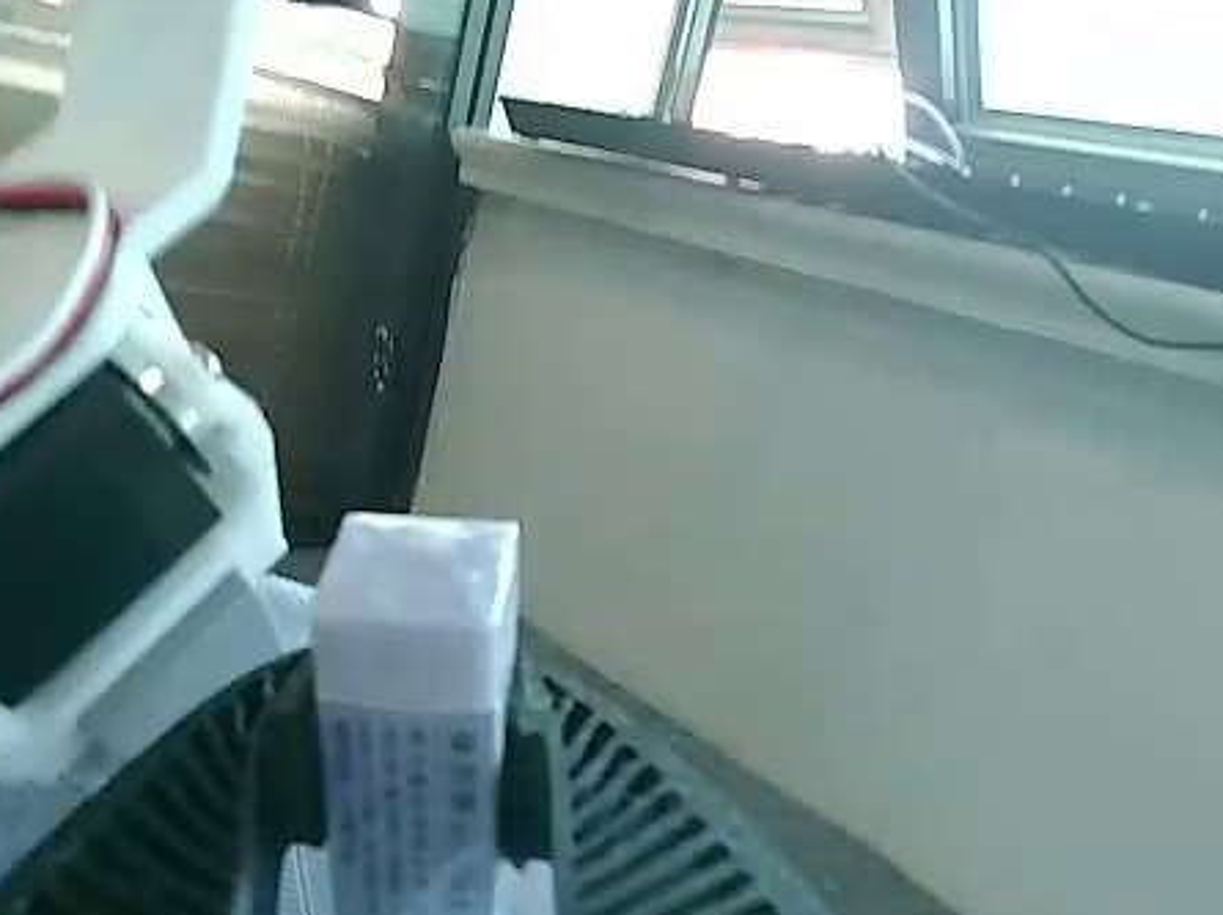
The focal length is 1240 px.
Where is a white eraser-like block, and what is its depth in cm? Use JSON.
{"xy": [410, 861], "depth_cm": 12.1}
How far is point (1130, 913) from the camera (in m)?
0.46
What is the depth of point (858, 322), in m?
0.54
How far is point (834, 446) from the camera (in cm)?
55.6
